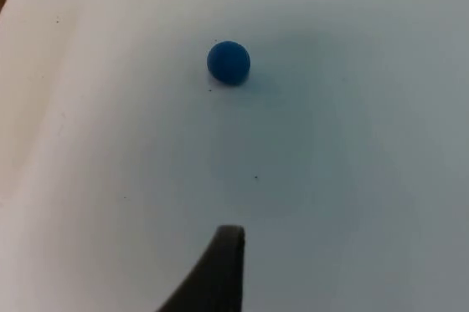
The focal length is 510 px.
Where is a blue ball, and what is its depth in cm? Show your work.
Position in the image: (228, 58)
Edges: (207, 55), (249, 69)
Size in the image = sqrt((249 - 207)**2 + (69 - 55)**2) = 44 px
Actual size ~ 4.3 cm
Distance = focal length * actual size / size in the image = 510 * 4.3 / 44 = 49.8 cm
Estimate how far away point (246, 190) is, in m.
0.442
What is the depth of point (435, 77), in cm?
50.5
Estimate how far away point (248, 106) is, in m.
0.505
